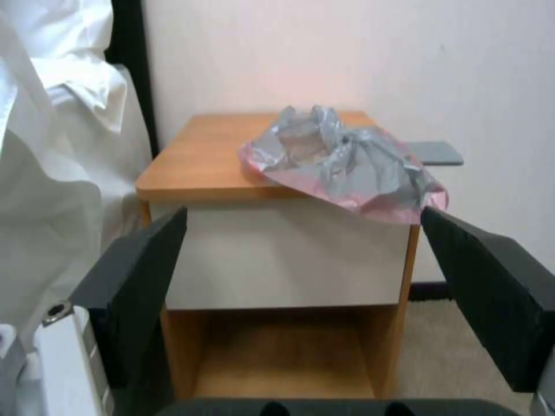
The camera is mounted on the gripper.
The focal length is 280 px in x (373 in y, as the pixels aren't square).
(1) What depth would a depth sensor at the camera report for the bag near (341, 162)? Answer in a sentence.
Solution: The bag near (341, 162) has a depth from the camera of 31.3 centimeters.
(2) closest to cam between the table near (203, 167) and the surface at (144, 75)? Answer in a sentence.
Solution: Between the table near (203, 167) and the surface at (144, 75), the one that comes first in depth is the table near (203, 167).
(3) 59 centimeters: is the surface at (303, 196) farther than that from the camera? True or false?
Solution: false
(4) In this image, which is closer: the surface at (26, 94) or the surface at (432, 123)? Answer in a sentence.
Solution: Between the surface at (432, 123) and the surface at (26, 94), the nearer to the camera turns out to be the surface at (26, 94).
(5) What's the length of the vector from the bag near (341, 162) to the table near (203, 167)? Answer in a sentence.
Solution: Taking depth into account, the bag near (341, 162) and the table near (203, 167) are 20.1 centimeters apart.
